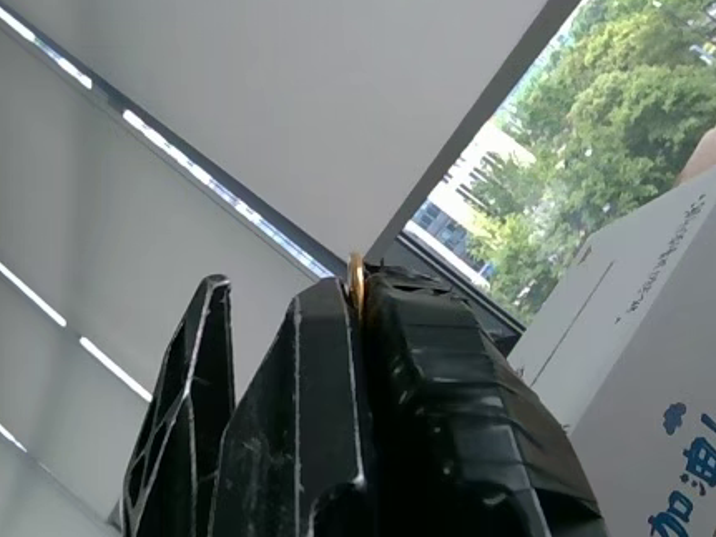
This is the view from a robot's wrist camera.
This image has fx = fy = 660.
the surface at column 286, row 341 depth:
0.075 m.
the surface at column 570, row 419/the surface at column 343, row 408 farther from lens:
The surface at column 570, row 419.
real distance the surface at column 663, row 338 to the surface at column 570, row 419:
0.040 m.
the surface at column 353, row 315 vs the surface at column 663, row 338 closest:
The surface at column 353, row 315.
